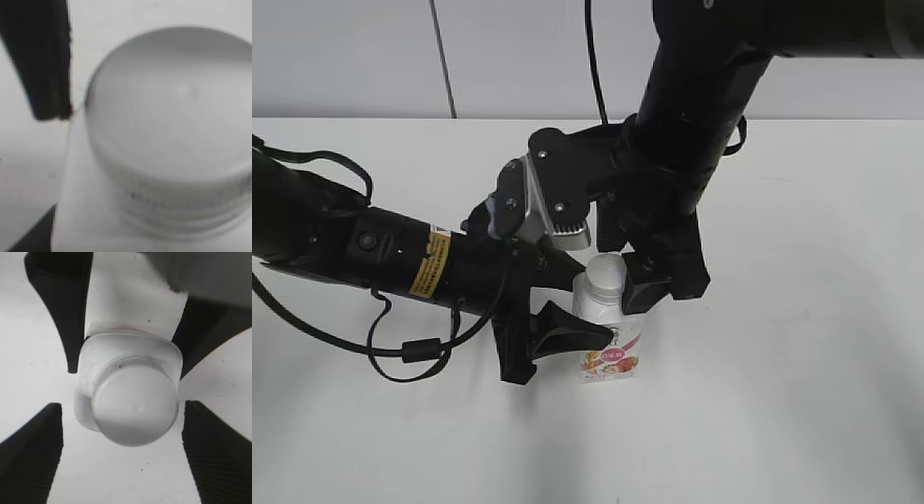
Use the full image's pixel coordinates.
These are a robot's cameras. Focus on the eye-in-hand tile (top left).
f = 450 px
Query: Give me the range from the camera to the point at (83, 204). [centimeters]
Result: 9.2
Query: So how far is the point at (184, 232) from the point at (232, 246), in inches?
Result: 0.4
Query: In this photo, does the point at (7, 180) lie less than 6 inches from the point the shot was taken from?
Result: Nope
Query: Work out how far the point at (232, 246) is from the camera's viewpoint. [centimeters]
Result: 8.7
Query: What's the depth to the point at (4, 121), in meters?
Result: 0.213
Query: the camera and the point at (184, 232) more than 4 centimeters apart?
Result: Yep
